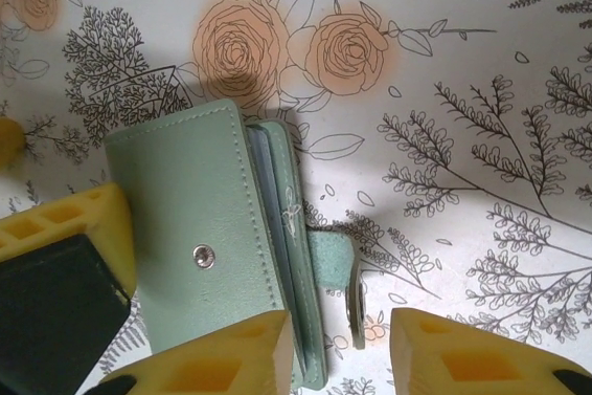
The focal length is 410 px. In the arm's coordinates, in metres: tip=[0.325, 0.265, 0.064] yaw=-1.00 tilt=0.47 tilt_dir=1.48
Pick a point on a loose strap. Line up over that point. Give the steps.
Loose strap: pixel (344, 271)
Spot straight below the gripper: (394, 253)
Error right in the picture ≈ -0.018 m
Error up in the picture ≈ -0.009 m
Picture right, in the arm's axes = (cos(yaw), sin(yaw)) = (cos(-1.00), sin(-1.00)) = (0.540, -0.841)
Picture up, in the arm's axes = (-sin(yaw), cos(yaw)) = (0.841, 0.540)
Move = error right × picture right + error up × picture up = -0.018 × (0.540, -0.841) + (-0.009) × (0.841, 0.540) = (-0.017, 0.010) m
Goal = tip + move = (0.325, 0.265) + (-0.017, 0.010) = (0.308, 0.275) m
Length of the move = √((-0.017)² + 0.010²) = 0.01972 m
Lined up already (within 0.02 m)? 0.01972 < 0.02, so yes
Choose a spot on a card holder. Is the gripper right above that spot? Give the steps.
Card holder: pixel (197, 223)
Spot straight below the gripper: (394, 253)
Error right in the picture ≈ -0.066 m
Error up in the picture ≈ 0.010 m
Picture right, in the arm's axes = (cos(yaw), sin(yaw)) = (cos(-1.00), sin(-1.00)) = (0.540, -0.841)
Picture up, in the arm's axes = (-sin(yaw), cos(yaw)) = (0.841, 0.540)
Move = error right × picture right + error up × picture up = -0.066 × (0.540, -0.841) + 0.010 × (0.841, 0.540) = (-0.027, 0.061) m
Goal = tip + move = (0.325, 0.265) + (-0.027, 0.061) = (0.298, 0.326) m
Length of the move = √((-0.027)² + 0.061²) = 0.067 m
Lined up (within 0.02 m)? 0.067 ≥ 0.02, so no
